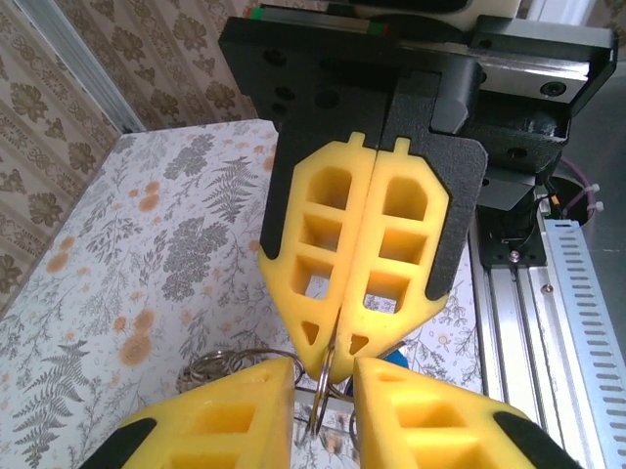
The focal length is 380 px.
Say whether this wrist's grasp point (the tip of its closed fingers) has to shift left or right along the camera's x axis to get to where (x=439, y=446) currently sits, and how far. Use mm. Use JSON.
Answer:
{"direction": "right", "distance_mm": 17}

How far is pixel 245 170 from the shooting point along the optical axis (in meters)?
0.68

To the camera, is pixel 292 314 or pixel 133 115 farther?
pixel 133 115

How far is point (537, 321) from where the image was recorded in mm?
412

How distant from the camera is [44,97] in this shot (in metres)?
0.72

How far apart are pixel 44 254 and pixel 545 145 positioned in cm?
81.3

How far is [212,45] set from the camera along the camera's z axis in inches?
28.41

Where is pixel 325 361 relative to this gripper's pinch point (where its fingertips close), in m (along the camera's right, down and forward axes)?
(0.000, -0.002, 0.005)

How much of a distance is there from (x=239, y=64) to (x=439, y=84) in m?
0.06

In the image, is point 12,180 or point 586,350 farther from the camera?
point 12,180

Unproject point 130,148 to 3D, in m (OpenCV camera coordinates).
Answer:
(-0.399, -0.187, 0.813)

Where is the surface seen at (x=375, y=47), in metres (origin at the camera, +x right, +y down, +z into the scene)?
(0.015, -0.049, 0.099)

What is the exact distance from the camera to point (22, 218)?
67.6cm

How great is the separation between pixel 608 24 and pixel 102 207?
91.4cm

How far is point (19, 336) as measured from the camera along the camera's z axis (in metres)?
0.57

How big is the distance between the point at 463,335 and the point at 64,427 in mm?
494

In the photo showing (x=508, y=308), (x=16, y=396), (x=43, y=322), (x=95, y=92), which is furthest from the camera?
(x=95, y=92)

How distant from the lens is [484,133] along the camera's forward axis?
0.12 m

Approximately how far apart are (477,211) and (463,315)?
0.15 meters

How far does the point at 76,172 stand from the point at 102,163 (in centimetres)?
5.8

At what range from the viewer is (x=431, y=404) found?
7.2 cm

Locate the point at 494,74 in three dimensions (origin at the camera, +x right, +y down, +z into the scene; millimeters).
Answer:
(48, -43, 102)

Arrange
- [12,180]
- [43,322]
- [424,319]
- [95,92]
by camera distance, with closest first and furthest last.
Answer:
[424,319], [43,322], [12,180], [95,92]

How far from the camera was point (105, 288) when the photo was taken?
58.8cm

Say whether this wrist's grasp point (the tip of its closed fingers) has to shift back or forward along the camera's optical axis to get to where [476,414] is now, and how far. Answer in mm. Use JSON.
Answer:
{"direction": "back", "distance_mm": 28}

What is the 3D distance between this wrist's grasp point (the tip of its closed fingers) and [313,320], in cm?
1.4

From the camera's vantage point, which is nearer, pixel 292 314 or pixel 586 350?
pixel 292 314
